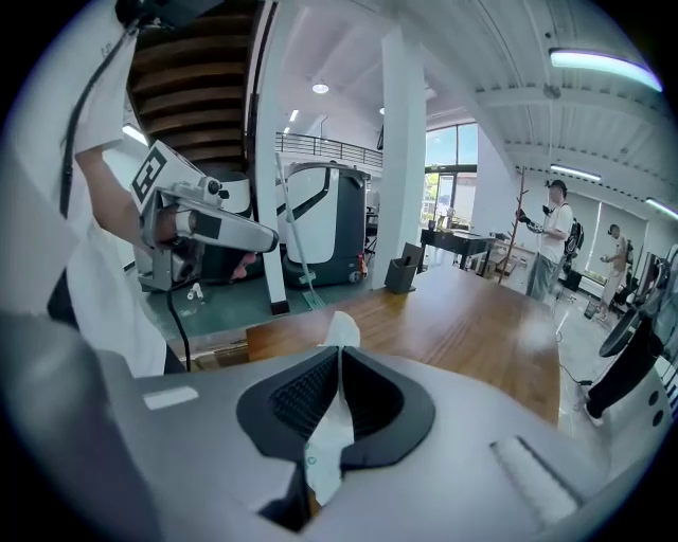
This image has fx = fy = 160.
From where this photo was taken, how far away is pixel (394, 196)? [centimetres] 100.4 centimetres
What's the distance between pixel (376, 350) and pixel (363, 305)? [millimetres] 165 millimetres
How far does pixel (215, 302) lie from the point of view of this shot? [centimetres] 112.0 centimetres
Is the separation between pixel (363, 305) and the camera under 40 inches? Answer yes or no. Yes
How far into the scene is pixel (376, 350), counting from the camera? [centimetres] 30.6 centimetres
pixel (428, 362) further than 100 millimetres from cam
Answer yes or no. Yes
